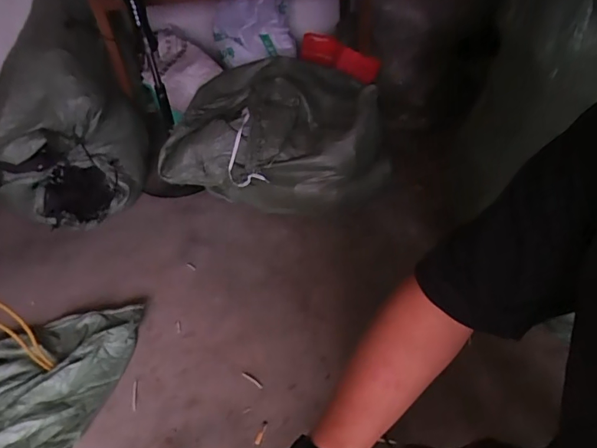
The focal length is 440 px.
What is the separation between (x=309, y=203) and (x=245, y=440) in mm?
823

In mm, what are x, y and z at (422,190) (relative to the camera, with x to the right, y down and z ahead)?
(438, -117, 1534)

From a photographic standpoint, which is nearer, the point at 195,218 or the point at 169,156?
the point at 169,156

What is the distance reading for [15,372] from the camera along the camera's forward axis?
1.186 meters

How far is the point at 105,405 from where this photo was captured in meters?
1.087

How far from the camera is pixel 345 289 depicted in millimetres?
1360

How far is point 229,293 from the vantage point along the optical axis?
140.2 cm

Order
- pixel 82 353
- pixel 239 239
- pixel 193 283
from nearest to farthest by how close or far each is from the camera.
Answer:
1. pixel 82 353
2. pixel 193 283
3. pixel 239 239

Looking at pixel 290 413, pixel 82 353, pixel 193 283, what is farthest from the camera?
pixel 193 283

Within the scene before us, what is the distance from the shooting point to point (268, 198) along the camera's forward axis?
5.340 ft

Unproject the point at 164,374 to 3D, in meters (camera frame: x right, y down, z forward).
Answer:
(-0.365, 0.411, 1.187)

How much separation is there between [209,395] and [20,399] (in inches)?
18.35

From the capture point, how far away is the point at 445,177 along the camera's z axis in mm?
1509

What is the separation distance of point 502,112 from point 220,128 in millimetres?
1006

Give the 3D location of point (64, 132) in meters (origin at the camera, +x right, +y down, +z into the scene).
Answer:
(-0.933, -0.364, 1.737)

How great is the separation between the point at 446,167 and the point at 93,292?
4.285 feet

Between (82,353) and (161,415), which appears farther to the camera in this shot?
(82,353)

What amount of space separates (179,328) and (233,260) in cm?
32.5

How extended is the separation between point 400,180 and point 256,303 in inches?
25.56

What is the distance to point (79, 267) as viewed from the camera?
63.49 inches

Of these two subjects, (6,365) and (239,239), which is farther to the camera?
(239,239)

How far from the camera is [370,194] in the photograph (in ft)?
5.022

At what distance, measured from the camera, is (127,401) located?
1.108 m
